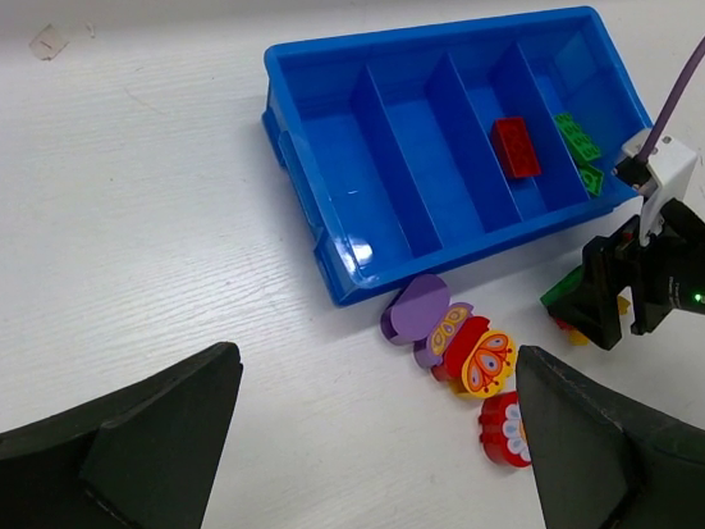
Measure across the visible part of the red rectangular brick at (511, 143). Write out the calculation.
Real size ≈ 6.4 cm
Edge pixels: (503, 118), (524, 177)
Apparent size = sqrt((524 - 503)^2 + (177 - 118)^2) = 63 px
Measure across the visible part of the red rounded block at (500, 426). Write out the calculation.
Real size ≈ 5.8 cm
Edge pixels: (494, 396), (508, 465)
Apparent size = sqrt((508 - 494)^2 + (465 - 396)^2) = 70 px
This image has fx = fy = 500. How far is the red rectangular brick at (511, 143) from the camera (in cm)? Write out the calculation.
Distance from the camera = focal length * real size / apparent size = 500 * 6.4 / 63 = 50.8 cm
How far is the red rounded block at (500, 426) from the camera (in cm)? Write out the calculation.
Distance from the camera = focal length * real size / apparent size = 500 * 5.8 / 70 = 41.4 cm
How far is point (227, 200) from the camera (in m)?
0.424
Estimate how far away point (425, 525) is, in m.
0.414
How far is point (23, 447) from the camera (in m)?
0.072
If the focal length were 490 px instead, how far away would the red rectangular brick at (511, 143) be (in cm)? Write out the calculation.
Distance from the camera = focal length * real size / apparent size = 490 * 6.4 / 63 = 49.8 cm
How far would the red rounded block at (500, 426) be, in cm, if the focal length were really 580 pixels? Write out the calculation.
Distance from the camera = focal length * real size / apparent size = 580 * 5.8 / 70 = 48.1 cm
